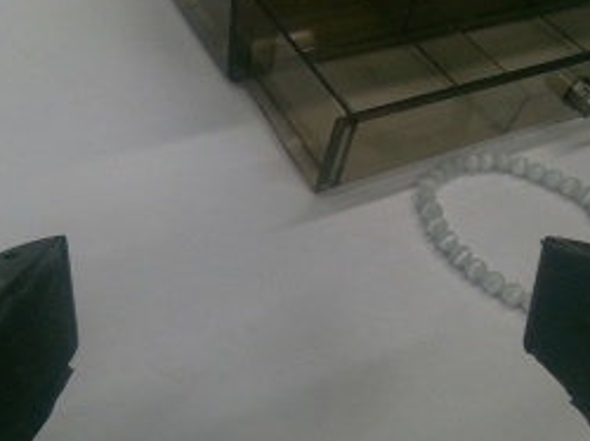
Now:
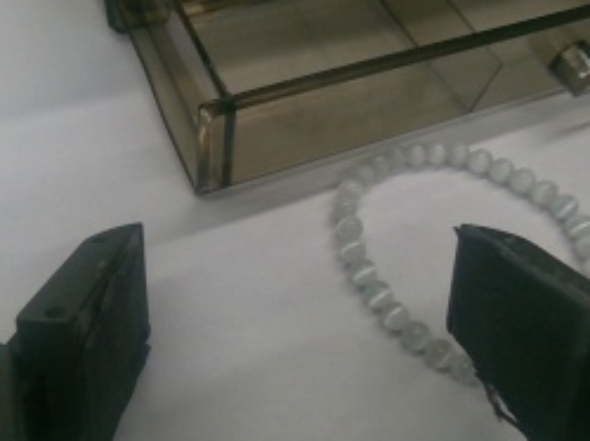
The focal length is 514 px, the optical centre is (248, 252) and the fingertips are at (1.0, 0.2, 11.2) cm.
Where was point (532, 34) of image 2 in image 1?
[547, 73]
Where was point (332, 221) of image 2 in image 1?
[417, 208]
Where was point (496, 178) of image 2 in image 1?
[533, 177]
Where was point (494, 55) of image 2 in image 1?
[523, 88]
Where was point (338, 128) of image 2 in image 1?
[411, 145]
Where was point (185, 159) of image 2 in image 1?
[301, 167]
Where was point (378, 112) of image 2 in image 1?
[440, 132]
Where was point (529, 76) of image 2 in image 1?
[547, 107]
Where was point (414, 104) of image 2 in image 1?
[464, 128]
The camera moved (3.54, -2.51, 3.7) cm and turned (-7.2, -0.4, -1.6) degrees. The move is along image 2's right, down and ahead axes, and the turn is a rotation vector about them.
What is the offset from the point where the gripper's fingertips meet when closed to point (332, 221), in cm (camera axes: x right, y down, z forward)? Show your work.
Same point in image 1: (417, 208)
Lens distortion: small
With the camera's turn undone = (417, 208) rotated by (7.2, 0.4, 1.6) degrees = (426, 147)
Parallax in x = 426 - 332 = 94 px
Pixels from centre = 426 - 248 = 178 px
Depth = (focal length * move right - pixels from centre * move ahead) / parallax = (514 * 3.54 - 178 * 3.7) / 94 = (1819.56 - 658.6) / 94 = 1160.96 / 94 = 12.4 cm
Right of the camera = (x - centre x) * depth / focal length = (332 - 248) * 12.4 / 514 = 2.0 cm
Down from the camera = (y - centre y) * depth / focal length = (221 - 252) * 12.4 / 514 = -0.7 cm
From the fingertips = (right, down, depth) - fingertips = (2.0, -0.7, 12.4) - (1.0, 0.2, 11.2) = (1.0, -0.9, 1.2) cm
Between the fingers? maybe
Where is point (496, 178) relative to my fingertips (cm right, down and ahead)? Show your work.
Same point in image 1: (533, 177)
Lens distortion: small
With the camera's turn undone = (533, 177) rotated by (7.2, 0.4, 1.6) degrees = (548, 117)
Parallax in y = 117 - 178 = -61 px
Pixels from centre = 117 - 252 = -135 px
Depth = (focal length * move down - pixels from centre * move ahead) / parallax = (514 * (-2.51) - (-135) * 3.7) / (-61) = (-1290.14 - (-499.5)) / (-61) = -790.64 / (-61) = 13.0 cm
Right of the camera = (x - centre x) * depth / focal length = (496 - 248) * 13.0 / 514 = 6.3 cm
Down from the camera = (y - centre y) * depth / focal length = (178 - 252) * 13.0 / 514 = -1.9 cm
From the fingertips = (right, down, depth) - fingertips = (6.3, -1.9, 13.0) - (1.0, 0.2, 11.2) = (5.3, -2.1, 1.8) cm
Between the fingers? no
